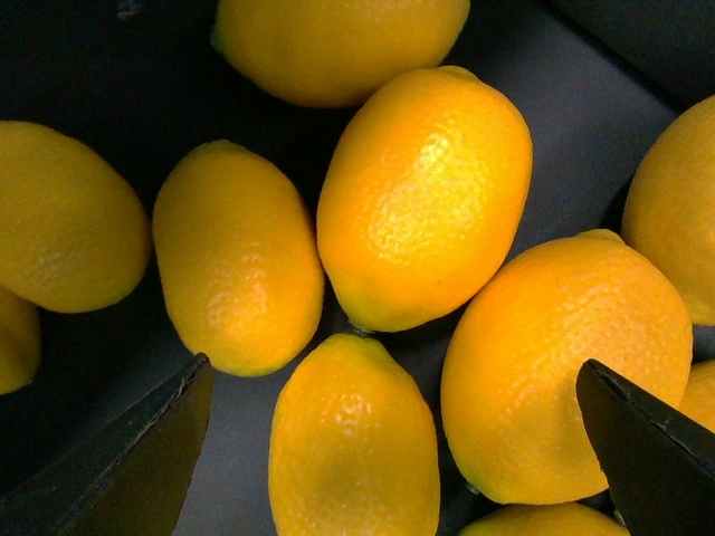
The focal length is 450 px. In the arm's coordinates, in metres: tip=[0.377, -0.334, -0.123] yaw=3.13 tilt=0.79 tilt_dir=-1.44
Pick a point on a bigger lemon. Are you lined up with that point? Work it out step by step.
Bigger lemon: at (563, 369)
Going straight down, the gripper lands at: (399, 377)
Error right in the picture ≈ 0.042 m
Error up in the picture ≈ 0.002 m
Picture right, in the arm's axes = (cos(yaw), sin(yaw)) = (cos(3.13), sin(3.13)) = (-1.000, 0.012)
Picture up, in the arm's axes = (-sin(yaw), cos(yaw)) = (-0.012, -1.000)
Move = error right × picture right + error up × picture up = 0.042 × (-1.000, 0.012) + 0.002 × (-0.012, -1.000) = (-0.042, -0.001) m
Target = tip + move = (0.377, -0.334) + (-0.042, -0.001) = (0.335, -0.335) m
Distance to move = √((-0.042)² + (-0.001)²) = 0.042 m
Lined up (within 0.02 m)? 0.042 ≥ 0.02, so no
